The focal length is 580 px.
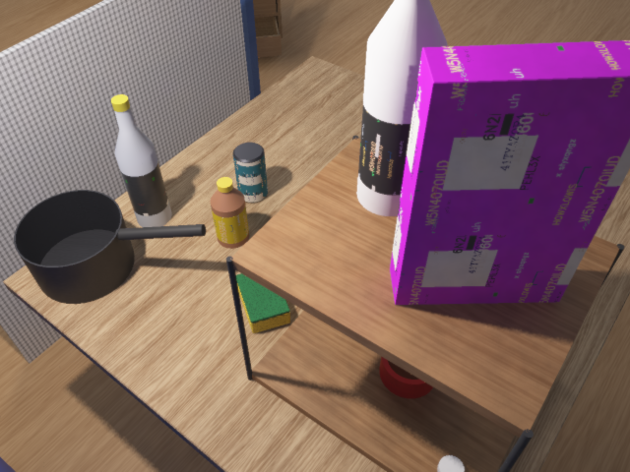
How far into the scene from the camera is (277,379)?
3.153 feet

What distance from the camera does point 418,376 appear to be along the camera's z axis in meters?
0.650

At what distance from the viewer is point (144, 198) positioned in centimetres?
114.7

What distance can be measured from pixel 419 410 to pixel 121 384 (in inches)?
19.86

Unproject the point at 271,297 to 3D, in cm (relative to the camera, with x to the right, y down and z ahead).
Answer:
(-8.0, 11.1, 104.5)

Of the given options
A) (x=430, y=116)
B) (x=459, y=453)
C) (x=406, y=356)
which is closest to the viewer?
(x=430, y=116)

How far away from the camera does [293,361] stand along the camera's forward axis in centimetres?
98.4

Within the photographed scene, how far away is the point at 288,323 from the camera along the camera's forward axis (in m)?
1.053

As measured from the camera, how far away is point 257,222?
122.6 cm

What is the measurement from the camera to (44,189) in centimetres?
144.2

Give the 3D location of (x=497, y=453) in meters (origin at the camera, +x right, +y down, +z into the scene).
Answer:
(0.272, 0.325, 0.881)

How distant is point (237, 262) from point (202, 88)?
1.155 m

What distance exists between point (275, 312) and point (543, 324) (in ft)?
1.573

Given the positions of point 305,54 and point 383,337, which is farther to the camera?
point 305,54

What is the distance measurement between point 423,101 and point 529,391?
0.331m

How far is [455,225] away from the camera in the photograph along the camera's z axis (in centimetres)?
59.7

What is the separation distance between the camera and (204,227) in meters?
1.031

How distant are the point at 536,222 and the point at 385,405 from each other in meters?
0.453

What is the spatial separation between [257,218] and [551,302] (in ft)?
2.223

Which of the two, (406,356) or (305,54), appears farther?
(305,54)

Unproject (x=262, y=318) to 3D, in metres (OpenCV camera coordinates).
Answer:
(-0.093, 0.145, 1.015)

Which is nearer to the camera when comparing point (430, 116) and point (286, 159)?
point (430, 116)

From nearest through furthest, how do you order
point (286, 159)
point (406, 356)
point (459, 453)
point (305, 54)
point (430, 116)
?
point (430, 116) < point (406, 356) < point (459, 453) < point (286, 159) < point (305, 54)
